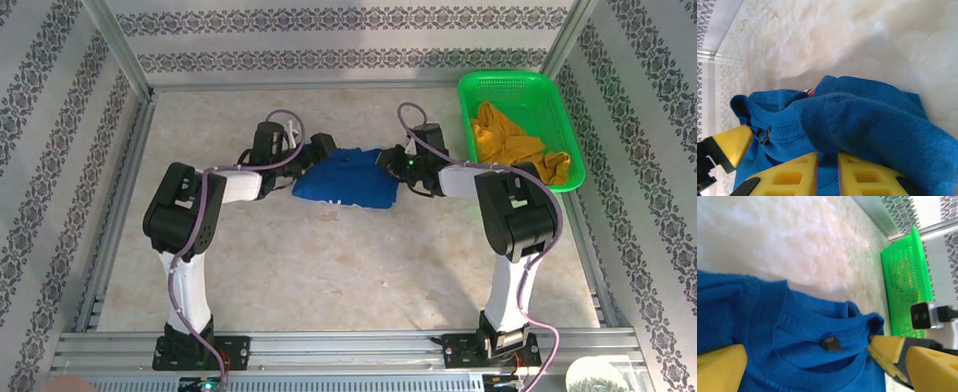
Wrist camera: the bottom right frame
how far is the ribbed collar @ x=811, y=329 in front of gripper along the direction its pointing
5.2 cm
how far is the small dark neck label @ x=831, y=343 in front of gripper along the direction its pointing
5.3 cm
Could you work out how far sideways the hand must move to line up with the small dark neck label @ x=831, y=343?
0.6 cm right
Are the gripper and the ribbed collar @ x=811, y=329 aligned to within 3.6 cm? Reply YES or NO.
YES
